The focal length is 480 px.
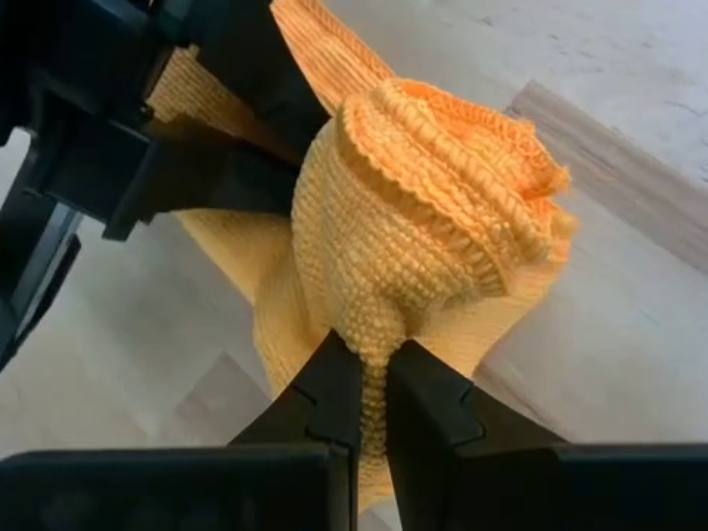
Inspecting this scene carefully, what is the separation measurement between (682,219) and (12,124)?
0.546 ft

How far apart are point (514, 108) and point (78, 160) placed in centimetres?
12.3

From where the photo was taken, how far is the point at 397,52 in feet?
0.54

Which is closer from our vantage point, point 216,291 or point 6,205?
point 6,205

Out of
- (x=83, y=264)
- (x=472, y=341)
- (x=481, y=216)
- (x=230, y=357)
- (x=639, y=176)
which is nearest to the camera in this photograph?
(x=481, y=216)

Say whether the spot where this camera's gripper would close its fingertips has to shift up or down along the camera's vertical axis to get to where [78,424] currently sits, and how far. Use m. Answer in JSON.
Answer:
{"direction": "down", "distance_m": 0.042}

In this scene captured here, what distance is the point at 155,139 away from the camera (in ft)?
0.34

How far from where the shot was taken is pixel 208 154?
116 mm

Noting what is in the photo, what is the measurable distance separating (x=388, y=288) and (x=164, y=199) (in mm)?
62

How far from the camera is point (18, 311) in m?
0.11

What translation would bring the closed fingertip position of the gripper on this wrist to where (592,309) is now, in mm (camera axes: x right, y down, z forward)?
(62, -6, 29)

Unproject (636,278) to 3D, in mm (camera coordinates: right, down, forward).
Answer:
(79, 4, 137)

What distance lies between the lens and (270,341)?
0.12m

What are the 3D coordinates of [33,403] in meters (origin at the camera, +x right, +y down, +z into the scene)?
(-0.129, 0.055, 0.186)

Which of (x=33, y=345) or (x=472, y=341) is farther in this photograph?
(x=33, y=345)

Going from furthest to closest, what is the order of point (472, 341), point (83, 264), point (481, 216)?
point (83, 264), point (472, 341), point (481, 216)

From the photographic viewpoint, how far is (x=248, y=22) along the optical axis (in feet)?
0.34

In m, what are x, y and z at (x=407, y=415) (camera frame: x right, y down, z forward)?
(0.008, 0.023, 0.075)

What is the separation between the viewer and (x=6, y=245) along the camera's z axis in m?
0.11

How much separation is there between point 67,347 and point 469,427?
0.584 ft

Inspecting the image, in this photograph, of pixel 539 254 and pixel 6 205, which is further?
pixel 6 205

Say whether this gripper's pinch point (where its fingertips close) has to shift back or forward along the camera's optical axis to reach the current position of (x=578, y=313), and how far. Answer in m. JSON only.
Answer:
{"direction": "forward", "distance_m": 0.030}

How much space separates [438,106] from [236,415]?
12.0 centimetres

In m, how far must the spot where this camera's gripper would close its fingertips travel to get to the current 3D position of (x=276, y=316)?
0.03

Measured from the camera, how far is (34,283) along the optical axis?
0.11 meters

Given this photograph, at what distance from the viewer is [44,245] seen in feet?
0.38

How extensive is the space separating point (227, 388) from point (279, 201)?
7.3cm
